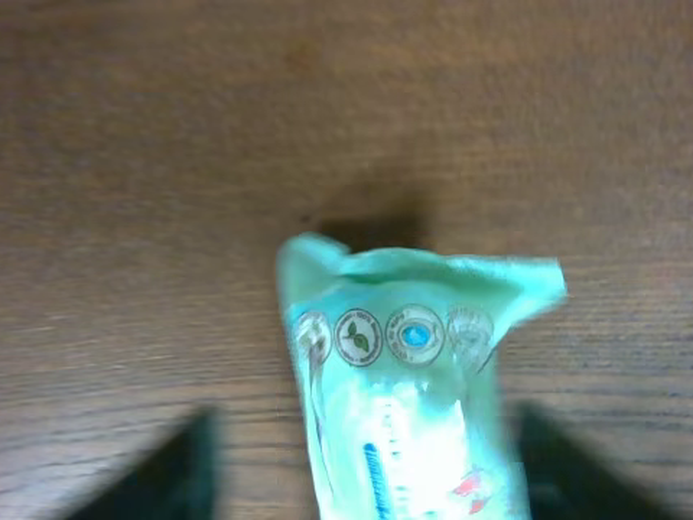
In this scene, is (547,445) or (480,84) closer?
(547,445)

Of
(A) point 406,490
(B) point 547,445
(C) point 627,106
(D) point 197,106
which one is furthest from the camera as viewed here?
(D) point 197,106

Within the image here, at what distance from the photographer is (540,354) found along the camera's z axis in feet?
0.486

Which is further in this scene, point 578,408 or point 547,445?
point 578,408

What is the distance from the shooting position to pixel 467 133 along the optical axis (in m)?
0.150

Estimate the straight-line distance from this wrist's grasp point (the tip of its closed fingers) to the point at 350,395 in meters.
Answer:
0.013

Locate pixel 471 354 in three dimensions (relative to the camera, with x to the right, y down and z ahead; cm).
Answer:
(2.9, 2.2, 10.8)

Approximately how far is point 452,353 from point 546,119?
8.6 cm

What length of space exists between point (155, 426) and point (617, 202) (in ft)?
0.573

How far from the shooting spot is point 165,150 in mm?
167

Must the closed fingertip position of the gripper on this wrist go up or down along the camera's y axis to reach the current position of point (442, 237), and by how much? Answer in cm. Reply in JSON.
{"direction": "up", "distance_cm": 4.1}

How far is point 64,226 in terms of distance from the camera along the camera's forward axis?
175 millimetres

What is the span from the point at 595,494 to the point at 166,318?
14.5 cm

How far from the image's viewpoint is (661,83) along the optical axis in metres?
0.139

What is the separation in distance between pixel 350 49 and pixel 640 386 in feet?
0.472

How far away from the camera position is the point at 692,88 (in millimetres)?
138

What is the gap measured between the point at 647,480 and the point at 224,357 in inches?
5.72

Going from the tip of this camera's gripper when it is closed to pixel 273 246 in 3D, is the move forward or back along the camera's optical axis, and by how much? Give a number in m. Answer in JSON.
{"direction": "forward", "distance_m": 0.067}

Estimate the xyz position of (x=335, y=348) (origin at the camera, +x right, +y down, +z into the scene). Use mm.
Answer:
(-2, 21, 110)

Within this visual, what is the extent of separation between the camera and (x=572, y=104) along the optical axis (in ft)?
0.473

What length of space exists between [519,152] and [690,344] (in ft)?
0.265

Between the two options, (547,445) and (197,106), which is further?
(197,106)

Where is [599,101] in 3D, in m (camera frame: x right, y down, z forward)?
(0.080, -0.050, 0.143)

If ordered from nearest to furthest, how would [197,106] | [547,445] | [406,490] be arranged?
1. [547,445]
2. [406,490]
3. [197,106]

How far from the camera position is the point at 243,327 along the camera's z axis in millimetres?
164

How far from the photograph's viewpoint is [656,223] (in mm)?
141

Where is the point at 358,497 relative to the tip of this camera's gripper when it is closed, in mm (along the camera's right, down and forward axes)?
(-1, 21, 13)
